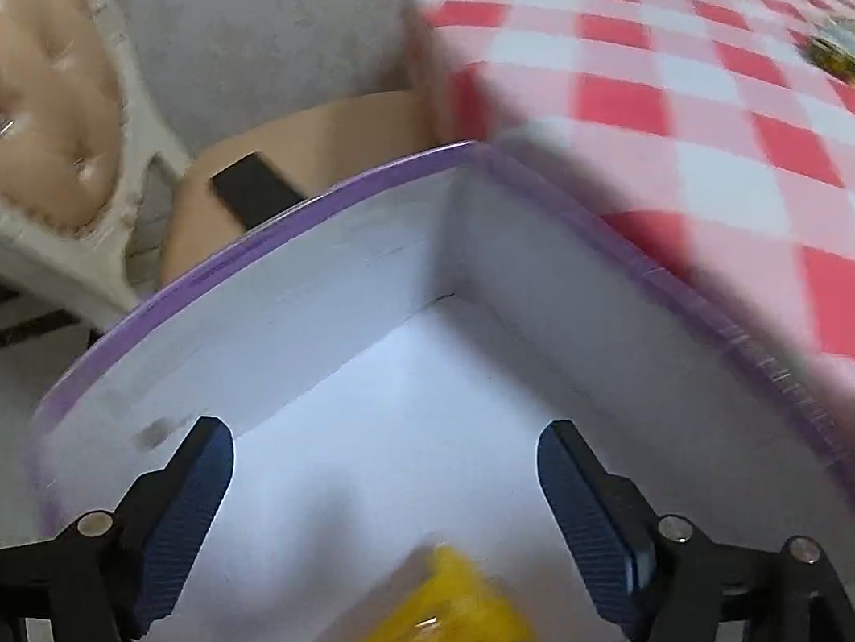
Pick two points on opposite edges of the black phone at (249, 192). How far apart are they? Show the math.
True size: about 7.8 cm
Endpoints: (225, 207), (280, 175)
Size in pixels = sqrt((280 - 225)^2 + (207 - 175)^2) = 64 px
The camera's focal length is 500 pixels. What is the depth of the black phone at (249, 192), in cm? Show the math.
Depth = focal length * true size / size in pixels = 500 * 7.8 / 64 = 60.9 cm
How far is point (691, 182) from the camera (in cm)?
18.6
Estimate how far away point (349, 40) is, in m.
1.025
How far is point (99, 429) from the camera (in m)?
0.191
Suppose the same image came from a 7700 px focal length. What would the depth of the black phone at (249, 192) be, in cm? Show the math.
Depth = focal length * true size / size in pixels = 7700 * 7.8 / 64 = 938.4 cm
